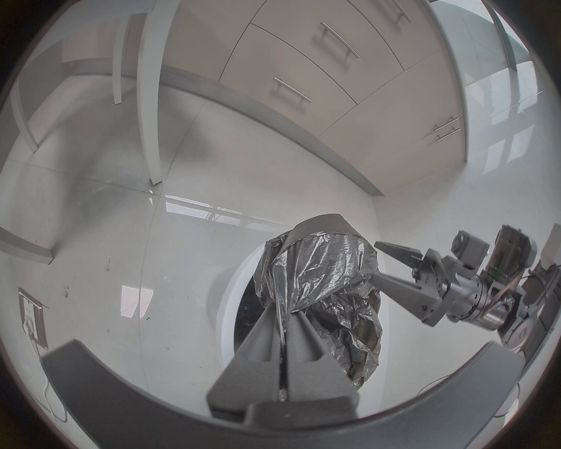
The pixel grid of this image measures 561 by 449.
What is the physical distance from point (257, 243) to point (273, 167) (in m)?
0.302

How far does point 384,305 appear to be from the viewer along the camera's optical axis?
776 mm

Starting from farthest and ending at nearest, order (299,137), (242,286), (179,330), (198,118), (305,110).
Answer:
(299,137)
(305,110)
(198,118)
(179,330)
(242,286)

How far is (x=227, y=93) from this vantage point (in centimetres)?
45.4

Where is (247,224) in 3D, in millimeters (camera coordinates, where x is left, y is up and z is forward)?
(94, 1, 421)

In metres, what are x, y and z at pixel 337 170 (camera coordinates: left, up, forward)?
(-0.353, 0.337, 0.876)

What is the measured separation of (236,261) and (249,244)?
59 mm

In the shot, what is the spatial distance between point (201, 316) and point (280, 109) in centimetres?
69.5

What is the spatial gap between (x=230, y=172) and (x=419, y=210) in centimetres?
114.1

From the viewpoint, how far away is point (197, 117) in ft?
1.371

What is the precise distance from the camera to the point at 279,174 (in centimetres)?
55.8

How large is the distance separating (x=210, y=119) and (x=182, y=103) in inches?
5.08

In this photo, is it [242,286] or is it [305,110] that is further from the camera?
[305,110]

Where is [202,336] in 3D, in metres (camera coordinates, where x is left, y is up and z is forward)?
(0.173, -0.246, 0.265)

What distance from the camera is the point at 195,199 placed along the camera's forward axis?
1.164 feet

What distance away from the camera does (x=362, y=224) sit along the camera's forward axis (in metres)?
0.863

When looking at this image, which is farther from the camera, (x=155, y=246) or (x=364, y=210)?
(x=364, y=210)

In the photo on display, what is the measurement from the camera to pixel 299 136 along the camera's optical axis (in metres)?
0.660

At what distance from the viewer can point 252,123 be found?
0.564 m

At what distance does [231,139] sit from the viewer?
0.474 metres

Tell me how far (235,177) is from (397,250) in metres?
0.444

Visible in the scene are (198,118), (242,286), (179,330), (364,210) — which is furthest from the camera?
(364,210)

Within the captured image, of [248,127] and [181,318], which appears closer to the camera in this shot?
[181,318]
